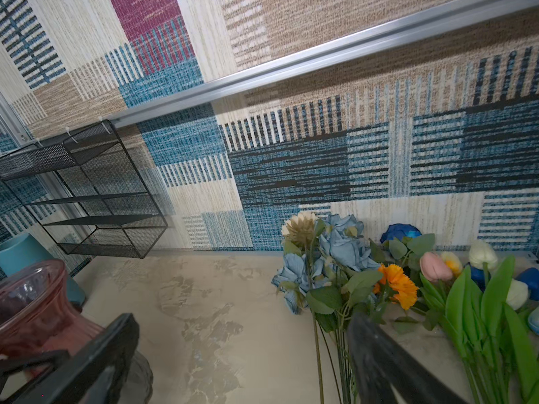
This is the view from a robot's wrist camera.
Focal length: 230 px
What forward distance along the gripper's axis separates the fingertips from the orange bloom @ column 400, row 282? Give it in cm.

The orange bloom @ column 400, row 282 is 19.7 centimeters ahead.

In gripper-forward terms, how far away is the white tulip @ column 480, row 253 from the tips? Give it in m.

I'd say 0.219 meters.

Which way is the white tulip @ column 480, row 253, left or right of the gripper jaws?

The answer is right.

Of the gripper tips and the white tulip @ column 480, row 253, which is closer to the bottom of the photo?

The gripper tips are nearer the bottom of the photo than the white tulip @ column 480, row 253.

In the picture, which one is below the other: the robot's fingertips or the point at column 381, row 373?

In the picture, the point at column 381, row 373 is below the robot's fingertips.

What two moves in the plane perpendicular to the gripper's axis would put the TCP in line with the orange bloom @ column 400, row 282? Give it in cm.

In the end effector's frame, pointing the fingers straight at the orange bloom @ column 400, row 282 calls for a shift of 23.8 centimeters right and 17.1 centimeters down.

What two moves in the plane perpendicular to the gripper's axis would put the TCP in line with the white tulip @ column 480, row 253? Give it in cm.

The alignment correction needed for the white tulip @ column 480, row 253 in gripper coordinates is 36.5 centimeters right and 13.7 centimeters down.

